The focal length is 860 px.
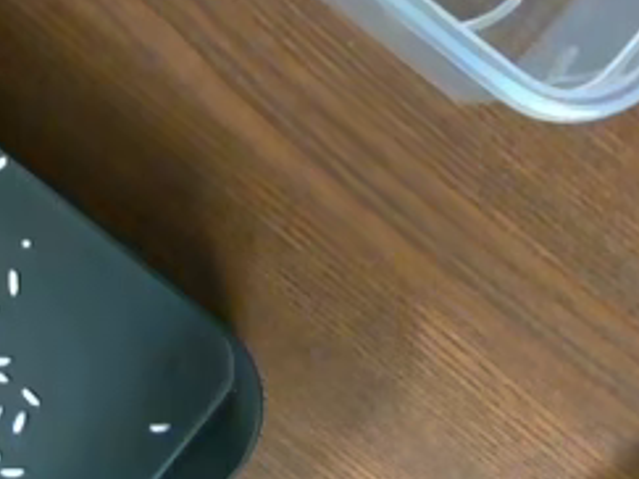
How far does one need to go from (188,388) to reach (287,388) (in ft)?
0.095

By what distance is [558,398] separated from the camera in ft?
0.830

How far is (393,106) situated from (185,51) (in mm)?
62

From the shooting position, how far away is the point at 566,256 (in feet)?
0.822

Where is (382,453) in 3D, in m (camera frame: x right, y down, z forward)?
(0.019, 0.063, 0.253)

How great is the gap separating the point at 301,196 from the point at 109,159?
56mm

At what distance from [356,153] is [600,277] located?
0.080 m

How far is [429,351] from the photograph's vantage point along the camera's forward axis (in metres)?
0.251

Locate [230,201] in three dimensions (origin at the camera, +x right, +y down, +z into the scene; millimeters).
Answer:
(-26, -11, 248)

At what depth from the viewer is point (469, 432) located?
9.96 inches

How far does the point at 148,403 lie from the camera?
24.8 centimetres

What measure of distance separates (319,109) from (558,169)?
0.236 ft

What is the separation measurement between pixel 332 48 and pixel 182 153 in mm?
53

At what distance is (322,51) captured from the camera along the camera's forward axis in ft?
0.806

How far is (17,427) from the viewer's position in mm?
247

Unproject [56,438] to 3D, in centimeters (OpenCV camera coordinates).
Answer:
(-7.6, 5.7, 24.7)

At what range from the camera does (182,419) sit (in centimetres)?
24.9

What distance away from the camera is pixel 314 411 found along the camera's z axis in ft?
0.826
